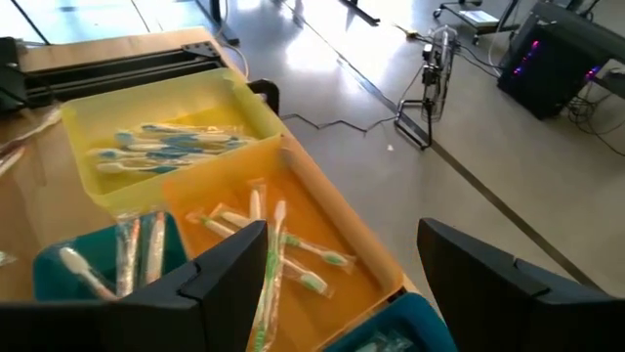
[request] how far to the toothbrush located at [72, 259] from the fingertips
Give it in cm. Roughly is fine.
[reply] 32 cm.
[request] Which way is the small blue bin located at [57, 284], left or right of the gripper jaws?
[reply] Left.
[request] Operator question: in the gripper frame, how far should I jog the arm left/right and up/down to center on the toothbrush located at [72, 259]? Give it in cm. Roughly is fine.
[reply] 25 cm left, then 13 cm down.
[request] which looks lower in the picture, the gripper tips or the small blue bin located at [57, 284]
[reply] The small blue bin located at [57, 284].
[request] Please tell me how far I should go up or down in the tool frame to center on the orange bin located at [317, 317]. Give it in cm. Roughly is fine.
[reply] 22 cm down.
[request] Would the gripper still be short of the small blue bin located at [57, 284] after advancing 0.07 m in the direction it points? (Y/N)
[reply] Y.
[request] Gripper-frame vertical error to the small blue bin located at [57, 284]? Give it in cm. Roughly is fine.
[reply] 14 cm down.
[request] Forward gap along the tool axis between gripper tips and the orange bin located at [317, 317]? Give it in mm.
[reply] 183 mm.
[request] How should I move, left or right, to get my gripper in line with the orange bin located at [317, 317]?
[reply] Left.
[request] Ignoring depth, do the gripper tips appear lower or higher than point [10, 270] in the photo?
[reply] Higher.
